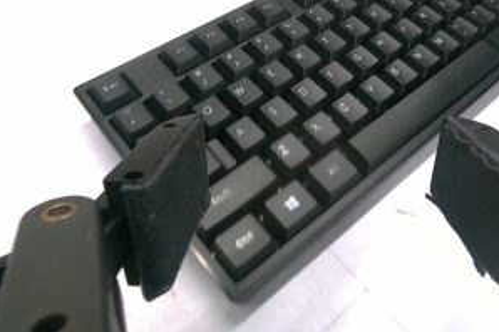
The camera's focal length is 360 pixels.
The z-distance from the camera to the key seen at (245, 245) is 0.137 meters.
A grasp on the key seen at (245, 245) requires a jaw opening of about 0.019 meters.
